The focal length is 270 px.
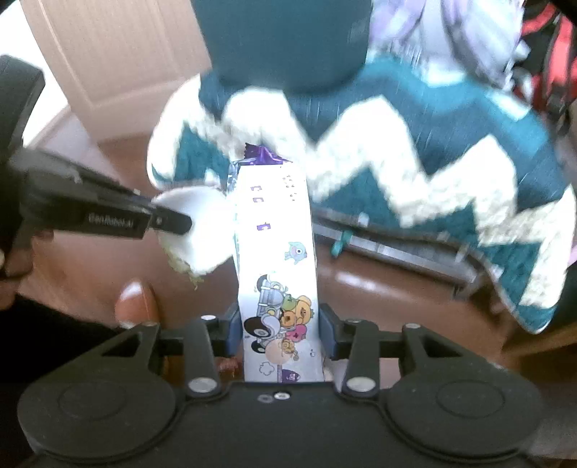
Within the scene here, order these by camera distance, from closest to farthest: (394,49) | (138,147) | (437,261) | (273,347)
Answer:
(273,347)
(394,49)
(437,261)
(138,147)

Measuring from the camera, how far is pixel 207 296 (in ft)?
1.942

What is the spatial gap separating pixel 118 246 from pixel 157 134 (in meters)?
0.450

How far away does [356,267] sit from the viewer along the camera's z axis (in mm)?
586

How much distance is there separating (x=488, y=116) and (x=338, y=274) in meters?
0.437

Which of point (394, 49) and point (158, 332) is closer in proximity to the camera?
point (158, 332)

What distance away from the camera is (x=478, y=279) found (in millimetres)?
420

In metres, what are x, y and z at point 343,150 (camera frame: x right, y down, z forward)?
(0.069, -0.113, 0.303)

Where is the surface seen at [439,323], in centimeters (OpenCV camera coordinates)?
(33.3, 17.0, 49.7)

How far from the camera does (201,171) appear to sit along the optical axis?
446 mm

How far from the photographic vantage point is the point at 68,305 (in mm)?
613

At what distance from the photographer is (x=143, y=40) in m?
0.583

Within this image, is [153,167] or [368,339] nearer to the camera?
[368,339]

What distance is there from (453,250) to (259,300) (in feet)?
1.555

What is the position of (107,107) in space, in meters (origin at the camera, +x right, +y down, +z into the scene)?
(-0.747, -0.578, 0.828)

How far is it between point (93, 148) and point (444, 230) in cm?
139.1

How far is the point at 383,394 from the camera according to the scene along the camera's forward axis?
0.054 metres

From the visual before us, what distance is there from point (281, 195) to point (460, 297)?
547mm

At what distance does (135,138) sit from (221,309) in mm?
863

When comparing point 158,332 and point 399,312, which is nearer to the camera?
point 158,332

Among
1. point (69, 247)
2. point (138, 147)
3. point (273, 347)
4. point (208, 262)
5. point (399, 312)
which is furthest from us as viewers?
point (138, 147)

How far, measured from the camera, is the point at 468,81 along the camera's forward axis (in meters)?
0.311

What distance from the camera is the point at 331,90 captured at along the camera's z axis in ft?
0.938
